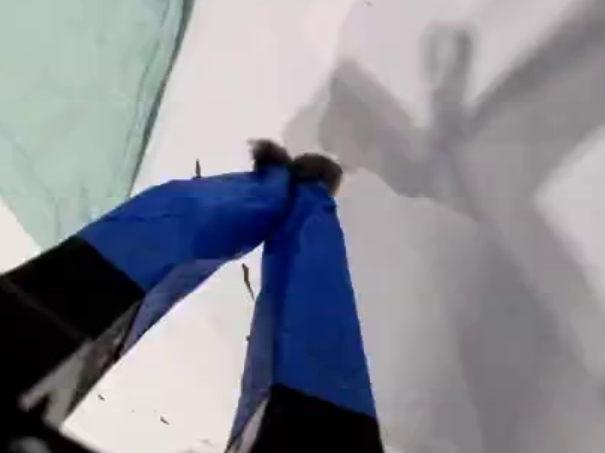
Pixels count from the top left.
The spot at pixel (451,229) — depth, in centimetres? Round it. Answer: 16 centimeters.
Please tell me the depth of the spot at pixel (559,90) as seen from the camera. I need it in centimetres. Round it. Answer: 14 centimeters.
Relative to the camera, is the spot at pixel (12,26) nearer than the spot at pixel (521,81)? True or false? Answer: False.
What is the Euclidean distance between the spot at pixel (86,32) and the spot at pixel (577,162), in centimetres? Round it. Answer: 14 centimeters.
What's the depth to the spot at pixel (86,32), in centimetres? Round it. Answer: 21 centimeters.
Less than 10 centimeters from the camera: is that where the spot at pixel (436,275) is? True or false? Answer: False.
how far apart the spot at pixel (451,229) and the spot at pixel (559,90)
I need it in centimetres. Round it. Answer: 4 centimeters.
